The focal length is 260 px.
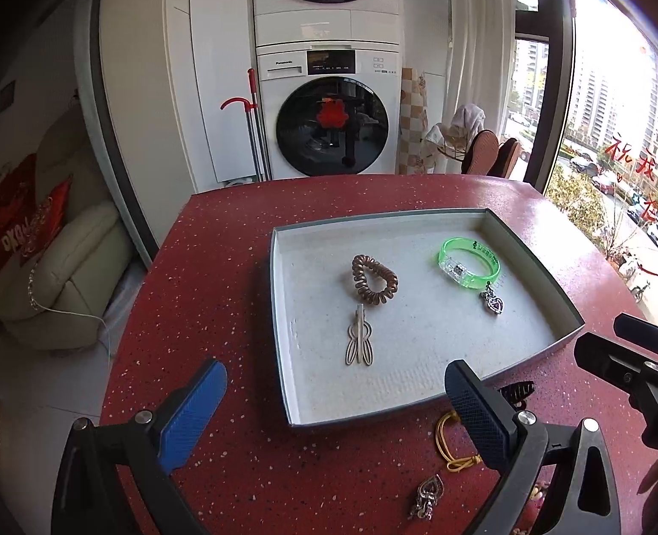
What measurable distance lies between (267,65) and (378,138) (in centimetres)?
58.9

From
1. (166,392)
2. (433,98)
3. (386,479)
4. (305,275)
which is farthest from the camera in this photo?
(433,98)

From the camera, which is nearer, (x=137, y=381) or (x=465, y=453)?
(x=465, y=453)

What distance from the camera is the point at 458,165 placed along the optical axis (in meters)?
0.892

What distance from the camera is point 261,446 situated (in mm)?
153

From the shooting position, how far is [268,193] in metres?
0.428

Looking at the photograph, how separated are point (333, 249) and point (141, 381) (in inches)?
9.97

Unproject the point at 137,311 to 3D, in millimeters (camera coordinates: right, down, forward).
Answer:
(-229, 48, 251)

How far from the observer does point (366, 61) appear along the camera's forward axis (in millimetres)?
835

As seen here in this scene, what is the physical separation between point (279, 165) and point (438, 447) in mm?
1197

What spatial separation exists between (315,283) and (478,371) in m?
0.177

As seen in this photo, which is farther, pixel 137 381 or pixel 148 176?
pixel 148 176

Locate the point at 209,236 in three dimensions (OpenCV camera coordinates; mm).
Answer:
(-171, -47, 349)

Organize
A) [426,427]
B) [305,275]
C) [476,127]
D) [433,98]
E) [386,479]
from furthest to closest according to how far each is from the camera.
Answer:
[433,98] → [476,127] → [305,275] → [426,427] → [386,479]

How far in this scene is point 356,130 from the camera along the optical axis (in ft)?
3.465

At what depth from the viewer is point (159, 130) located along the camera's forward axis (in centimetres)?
65.6

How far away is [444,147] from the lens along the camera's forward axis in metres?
0.881

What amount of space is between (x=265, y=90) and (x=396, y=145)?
0.646m

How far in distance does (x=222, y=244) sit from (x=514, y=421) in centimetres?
35.0

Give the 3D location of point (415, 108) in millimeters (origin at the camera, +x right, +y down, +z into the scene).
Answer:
(410, -777, 1058)

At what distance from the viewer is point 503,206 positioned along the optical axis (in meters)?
0.391

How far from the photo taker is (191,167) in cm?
79.4

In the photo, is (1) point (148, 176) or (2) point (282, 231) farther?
(1) point (148, 176)
